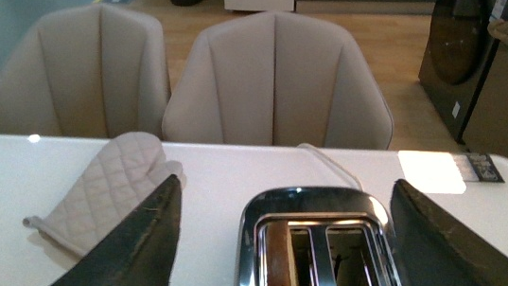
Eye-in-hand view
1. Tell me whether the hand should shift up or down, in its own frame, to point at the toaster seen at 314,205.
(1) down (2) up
(1) down
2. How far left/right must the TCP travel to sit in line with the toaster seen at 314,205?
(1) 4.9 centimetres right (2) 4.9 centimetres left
(1) 4.9 centimetres right
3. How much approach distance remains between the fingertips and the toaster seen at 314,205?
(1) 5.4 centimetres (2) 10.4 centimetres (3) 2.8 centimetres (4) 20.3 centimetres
(4) 20.3 centimetres
